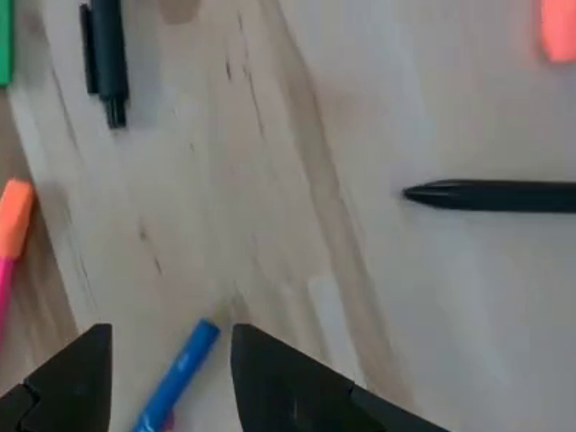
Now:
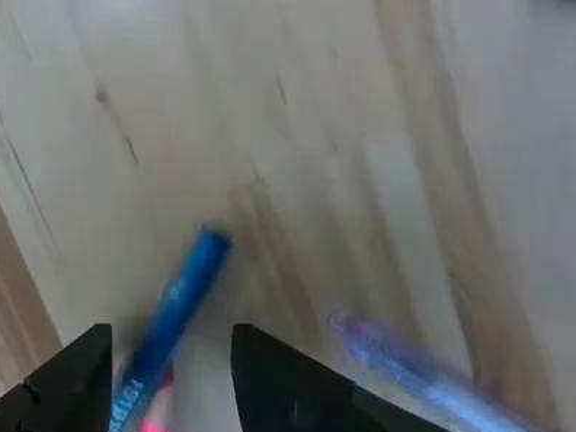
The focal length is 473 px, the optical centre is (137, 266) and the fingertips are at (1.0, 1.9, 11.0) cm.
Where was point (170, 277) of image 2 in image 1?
[178, 354]
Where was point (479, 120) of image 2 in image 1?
[379, 269]
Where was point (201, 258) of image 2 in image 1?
[199, 341]
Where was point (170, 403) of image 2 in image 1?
out of view
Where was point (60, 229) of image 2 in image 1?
[106, 317]
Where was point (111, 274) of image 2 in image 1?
[137, 349]
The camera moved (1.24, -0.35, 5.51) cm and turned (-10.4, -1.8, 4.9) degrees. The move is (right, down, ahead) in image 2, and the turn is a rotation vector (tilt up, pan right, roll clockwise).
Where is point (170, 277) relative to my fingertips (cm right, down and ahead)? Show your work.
In image 1: (178, 354)
Lens distortion: small
Corrected for the turn = (178, 354) rotated by (10.4, 1.8, -4.9) degrees = (196, 263)
Disparity in x = 196 − 170 = 26 px
Pixels from centre = 196 − 137 = 59 px
Depth = (focal length × move right − pixels from centre × move ahead) / disparity = (473 × 1.24 − 59 × 5.51) / 26 = (586.52 − 325.09) / 26 = 261.43 / 26 = 10.1 cm
Right of the camera = (x − centre x) × depth / focal length = (170 − 137) × 10.1 / 473 = 0.7 cm
Down from the camera = (y − centre y) × depth / focal length = (277 − 266) × 10.1 / 473 = 0.2 cm
Offset = (right, down, depth) − fingertips = (0.7, 0.2, 10.1) − (1.0, 1.9, 11.0) = (-0.3, -1.7, -0.9) cm
Between the fingers? no
